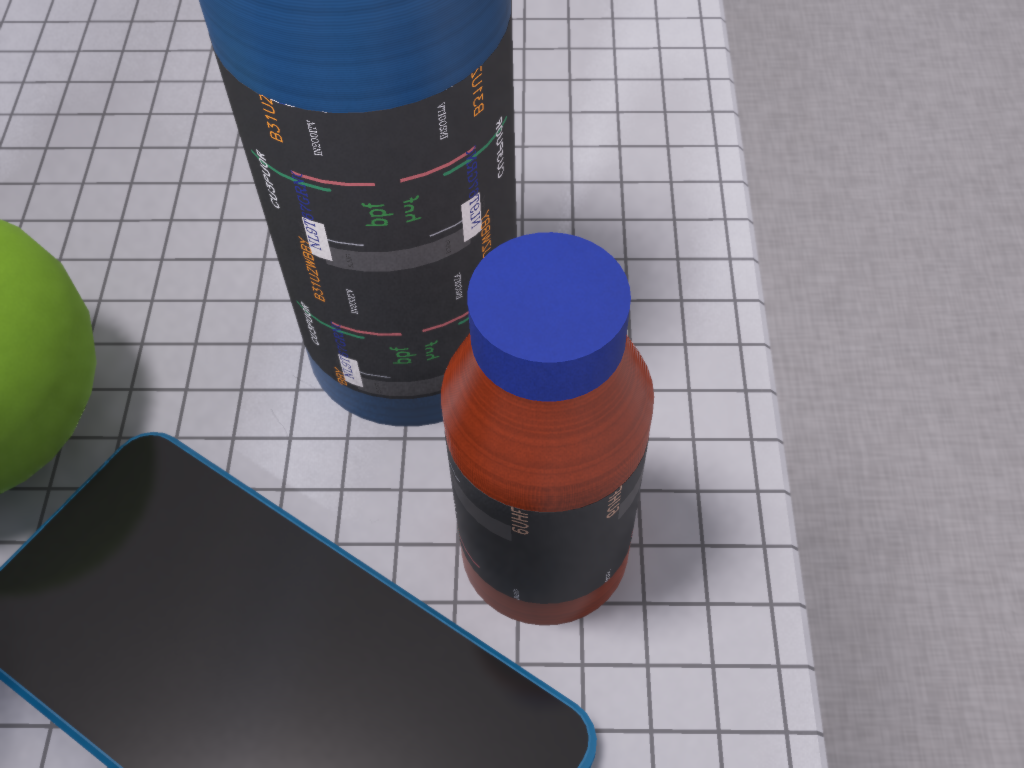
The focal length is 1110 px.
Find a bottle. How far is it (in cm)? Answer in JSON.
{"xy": [547, 428], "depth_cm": 21.1}
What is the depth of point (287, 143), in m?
0.227
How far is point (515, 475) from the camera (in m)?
0.219
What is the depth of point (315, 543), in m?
0.288
